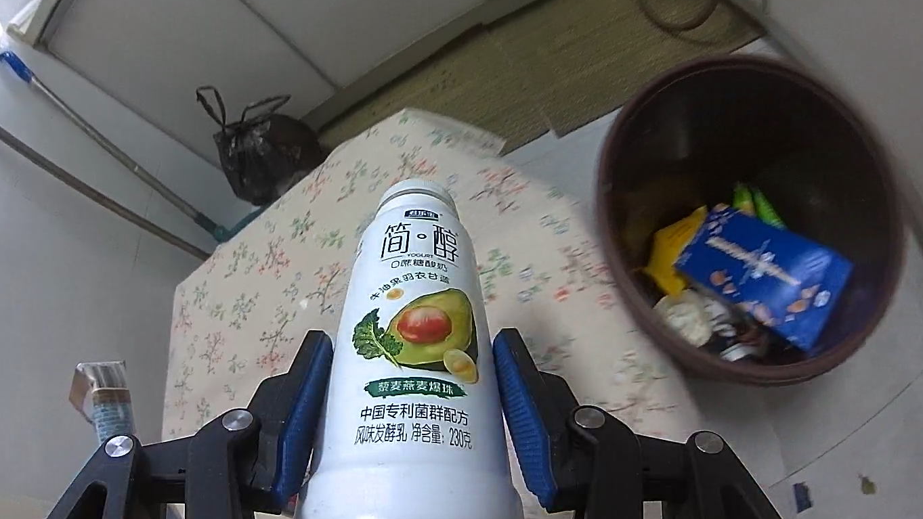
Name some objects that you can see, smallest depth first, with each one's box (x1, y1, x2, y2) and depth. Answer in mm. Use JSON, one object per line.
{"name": "green wrapper", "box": [752, 187, 786, 229], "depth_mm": 328}
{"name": "green wrapper", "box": [732, 183, 755, 217], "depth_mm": 356}
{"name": "yellow snack wrapper", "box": [644, 206, 708, 296], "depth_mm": 399}
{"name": "black plastic bag", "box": [196, 85, 327, 206], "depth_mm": 792}

